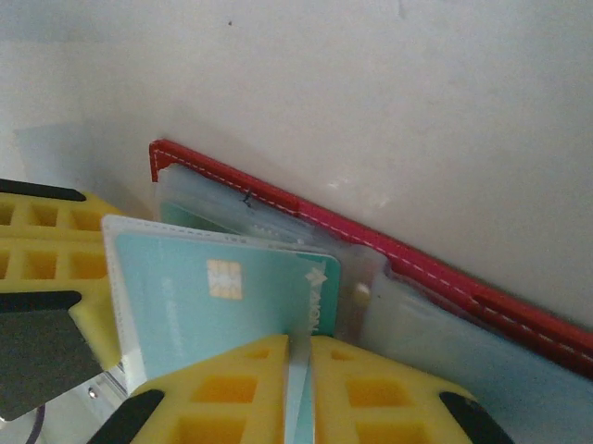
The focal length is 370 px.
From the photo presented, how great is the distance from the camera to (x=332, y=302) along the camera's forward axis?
0.08m

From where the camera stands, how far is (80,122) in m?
0.15

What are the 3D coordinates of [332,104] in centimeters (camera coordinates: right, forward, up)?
(0.8, 7.7, 2.5)

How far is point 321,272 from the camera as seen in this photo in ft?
0.26

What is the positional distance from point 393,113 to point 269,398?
5.7 cm

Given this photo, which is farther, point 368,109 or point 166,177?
point 166,177

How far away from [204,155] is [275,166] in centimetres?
2.7

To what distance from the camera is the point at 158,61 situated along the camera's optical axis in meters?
0.10

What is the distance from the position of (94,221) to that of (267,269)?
0.256 feet

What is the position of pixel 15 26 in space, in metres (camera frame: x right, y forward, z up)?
(-0.116, 0.150, 0.082)

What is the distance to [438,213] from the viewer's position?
72mm

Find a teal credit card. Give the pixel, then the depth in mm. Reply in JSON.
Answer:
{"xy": [233, 288], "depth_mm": 87}

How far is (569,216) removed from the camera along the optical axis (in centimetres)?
5.9

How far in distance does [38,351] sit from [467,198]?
114mm

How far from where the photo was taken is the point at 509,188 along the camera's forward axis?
0.06 meters

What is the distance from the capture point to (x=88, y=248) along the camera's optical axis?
0.364 ft

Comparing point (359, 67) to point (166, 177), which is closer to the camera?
point (359, 67)

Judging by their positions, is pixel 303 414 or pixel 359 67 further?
pixel 303 414
